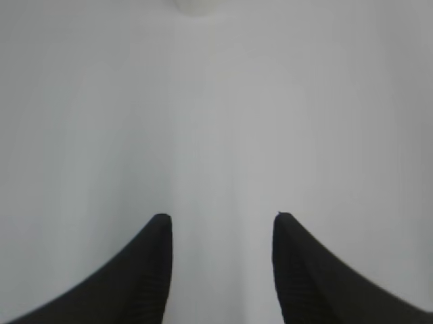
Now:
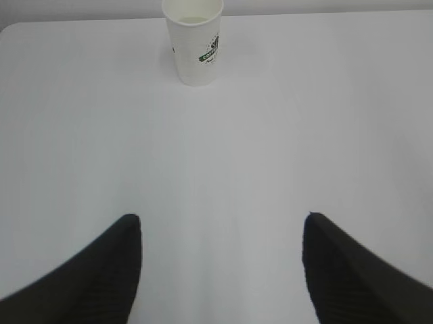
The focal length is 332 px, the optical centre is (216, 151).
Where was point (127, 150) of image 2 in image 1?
[121, 93]
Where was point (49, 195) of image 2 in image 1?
[40, 144]
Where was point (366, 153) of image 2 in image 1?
[383, 99]
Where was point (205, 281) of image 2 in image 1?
[207, 236]
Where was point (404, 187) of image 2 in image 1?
[420, 138]
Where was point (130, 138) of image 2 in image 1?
[123, 80]
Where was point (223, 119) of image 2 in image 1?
[227, 58]
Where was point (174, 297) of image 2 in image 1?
[176, 251]
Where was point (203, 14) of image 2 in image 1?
out of view
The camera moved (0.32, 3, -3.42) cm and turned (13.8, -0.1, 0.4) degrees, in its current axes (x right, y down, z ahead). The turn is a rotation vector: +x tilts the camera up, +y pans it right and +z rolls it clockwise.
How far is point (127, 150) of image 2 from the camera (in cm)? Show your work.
In image 1: (121, 93)
Lens distortion: small
Corrected for the turn = (121, 93) rotated by (-13.8, 0.1, -0.4) degrees = (123, 174)
Parallax in y = 174 - 150 = 24 px
Pixels from centre = 174 - 151 = 23 px
Depth = (focal length × move down - pixels from centre × move ahead) / parallax = (332 × 3 - 23 × (-3.42)) / 24 = (996 - (-78.66)) / 24 = 1074.66 / 24 = 44.8 cm
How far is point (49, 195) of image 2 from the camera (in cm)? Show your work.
In image 1: (40, 144)
Lens distortion: small
Corrected for the turn = (40, 144) rotated by (-13.8, 0.1, -0.4) degrees = (37, 226)
Parallax in y = 226 - 195 = 31 px
Pixels from centre = 226 - 151 = 75 px
Depth = (focal length × move down - pixels from centre × move ahead) / parallax = (332 × 3 - 75 × (-3.42)) / 31 = (996 - (-256.5)) / 31 = 1252.5 / 31 = 40.4 cm
